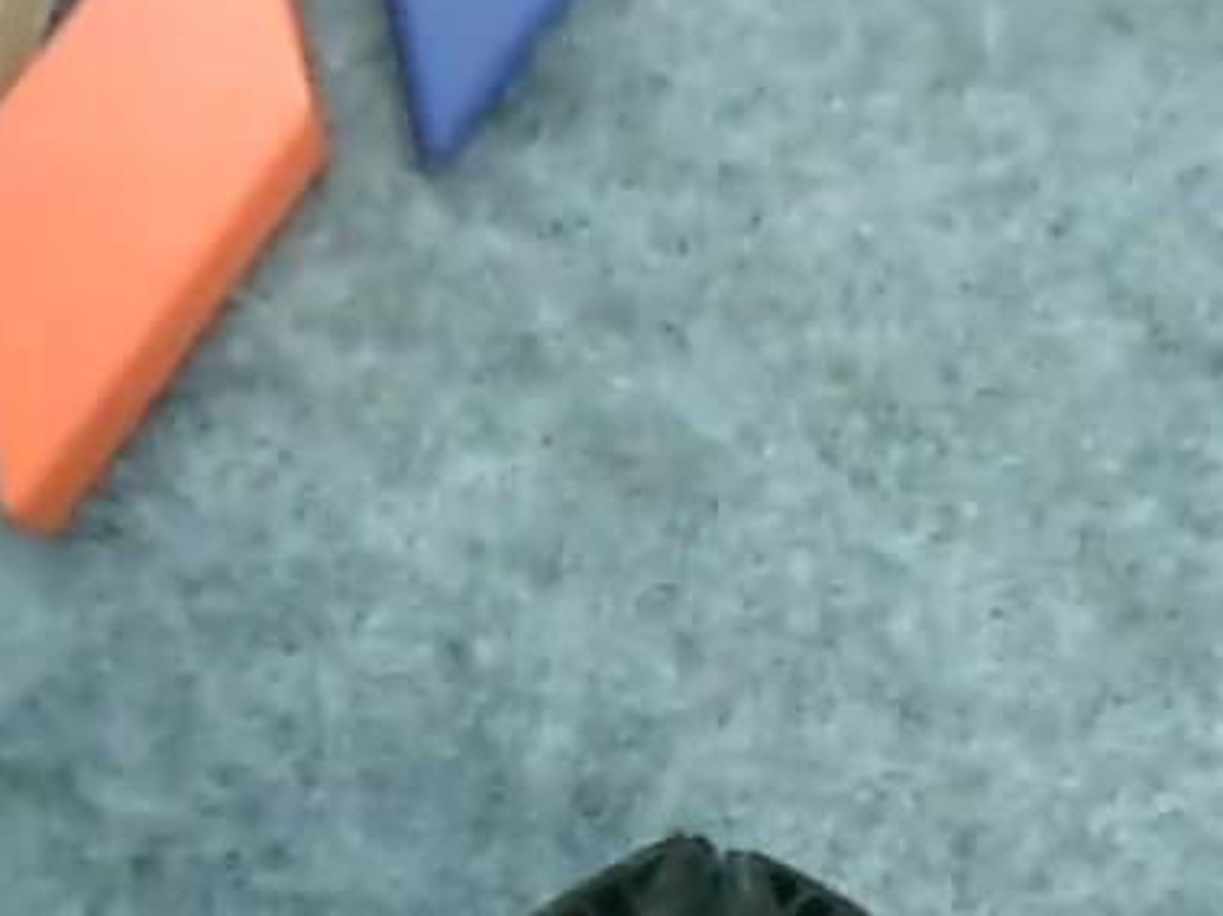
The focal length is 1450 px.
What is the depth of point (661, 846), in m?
0.12
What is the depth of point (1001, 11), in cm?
15.7
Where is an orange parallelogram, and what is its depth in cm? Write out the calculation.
Pixel: (121, 189)
Edge pixels: (10, 89), (251, 263)
Size in the image = √((251 − 10)² + (263 − 89)²) = 297 px
Real size ≈ 2.7 cm
Distance from the camera = focal length × real size ÷ size in the image = 1450 × 2.7 ÷ 297 = 13.2 cm
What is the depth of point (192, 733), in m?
0.14
